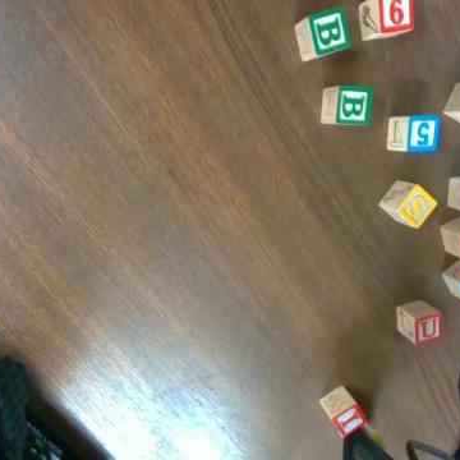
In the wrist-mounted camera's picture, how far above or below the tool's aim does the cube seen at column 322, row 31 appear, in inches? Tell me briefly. Nudge it 2.8 in up.
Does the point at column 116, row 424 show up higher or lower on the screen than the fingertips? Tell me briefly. In the picture, the point at column 116, row 424 appears lower than the fingertips.
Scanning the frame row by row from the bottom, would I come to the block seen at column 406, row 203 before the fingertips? No.
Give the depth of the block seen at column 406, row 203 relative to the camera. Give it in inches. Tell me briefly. Close to 14.6 in.
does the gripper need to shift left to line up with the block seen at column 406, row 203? no
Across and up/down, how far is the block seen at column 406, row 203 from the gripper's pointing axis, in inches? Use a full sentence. It's 6.2 in right and 2.7 in down in the gripper's frame.
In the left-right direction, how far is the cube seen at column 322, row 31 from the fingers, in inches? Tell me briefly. About 2.8 in right.
